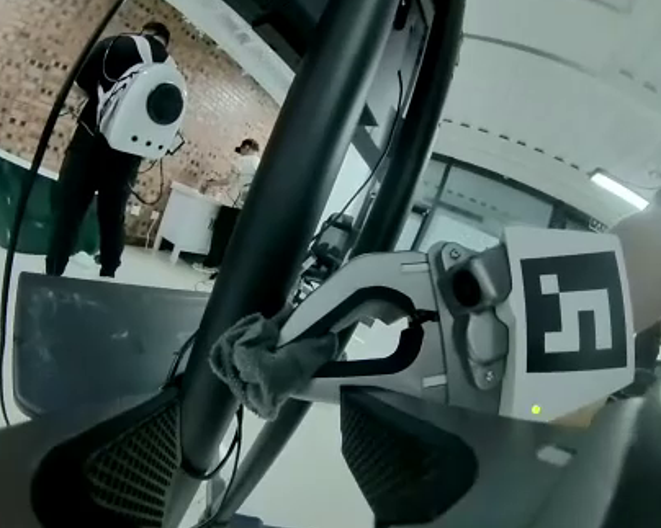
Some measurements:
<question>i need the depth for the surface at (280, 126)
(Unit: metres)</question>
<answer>around 0.156 m</answer>
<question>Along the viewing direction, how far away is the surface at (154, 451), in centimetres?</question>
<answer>around 5.1 cm</answer>
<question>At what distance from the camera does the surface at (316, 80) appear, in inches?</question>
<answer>around 5.9 in</answer>
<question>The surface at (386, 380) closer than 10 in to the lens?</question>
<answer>yes</answer>
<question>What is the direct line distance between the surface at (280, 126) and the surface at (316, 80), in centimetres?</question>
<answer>around 4.1 cm</answer>
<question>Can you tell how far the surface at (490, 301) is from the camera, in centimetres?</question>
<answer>around 12.4 cm</answer>
